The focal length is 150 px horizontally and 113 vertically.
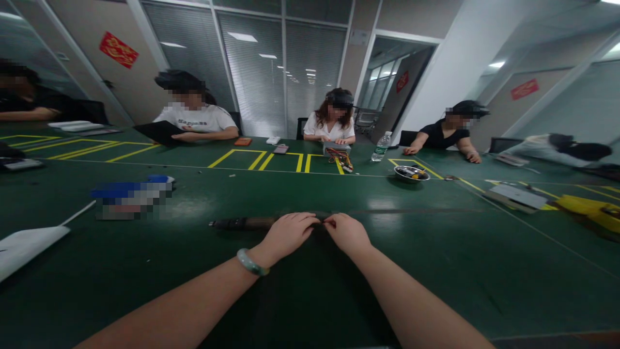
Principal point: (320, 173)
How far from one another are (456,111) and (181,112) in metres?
2.02

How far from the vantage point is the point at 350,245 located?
0.31 m

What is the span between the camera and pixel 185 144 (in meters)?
0.91

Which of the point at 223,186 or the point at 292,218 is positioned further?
the point at 223,186

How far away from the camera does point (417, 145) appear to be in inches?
44.29

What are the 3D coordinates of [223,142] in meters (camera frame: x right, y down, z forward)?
(-0.703, -0.297, 1.081)

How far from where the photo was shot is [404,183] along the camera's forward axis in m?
0.72

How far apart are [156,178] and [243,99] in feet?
9.17

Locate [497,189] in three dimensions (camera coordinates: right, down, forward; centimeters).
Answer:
(78.1, 9.3, 65.9)

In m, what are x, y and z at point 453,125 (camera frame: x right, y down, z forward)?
(1.067, -0.515, 1.199)

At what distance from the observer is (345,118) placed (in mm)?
1133

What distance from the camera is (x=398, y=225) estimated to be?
1.530ft

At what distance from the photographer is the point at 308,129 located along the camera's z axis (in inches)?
47.98

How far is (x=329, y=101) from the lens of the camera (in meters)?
1.02

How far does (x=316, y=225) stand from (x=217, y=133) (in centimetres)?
111.8

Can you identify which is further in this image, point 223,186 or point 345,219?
point 223,186

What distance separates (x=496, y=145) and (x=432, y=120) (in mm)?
918

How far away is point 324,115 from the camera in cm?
111.0

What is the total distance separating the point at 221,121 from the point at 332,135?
822 mm

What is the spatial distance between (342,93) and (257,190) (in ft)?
3.05
